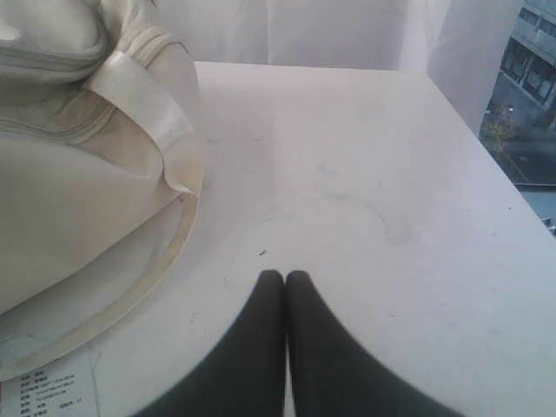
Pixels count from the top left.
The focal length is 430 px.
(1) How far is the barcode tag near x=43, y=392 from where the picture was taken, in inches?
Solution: 9.9 inches
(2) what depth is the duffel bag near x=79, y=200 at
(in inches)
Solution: 10.6 inches
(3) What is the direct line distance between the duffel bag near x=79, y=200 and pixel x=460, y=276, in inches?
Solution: 11.4 inches
